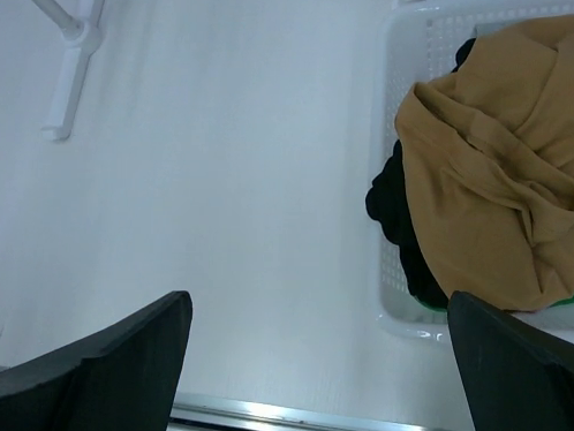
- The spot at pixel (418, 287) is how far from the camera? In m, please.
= 0.413
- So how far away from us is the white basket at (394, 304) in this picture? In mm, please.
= 417
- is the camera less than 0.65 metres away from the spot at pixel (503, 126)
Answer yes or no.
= Yes
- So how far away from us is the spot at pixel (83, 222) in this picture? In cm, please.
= 65.7
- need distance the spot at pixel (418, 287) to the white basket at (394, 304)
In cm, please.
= 2.8
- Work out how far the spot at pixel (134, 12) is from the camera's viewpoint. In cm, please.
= 76.5
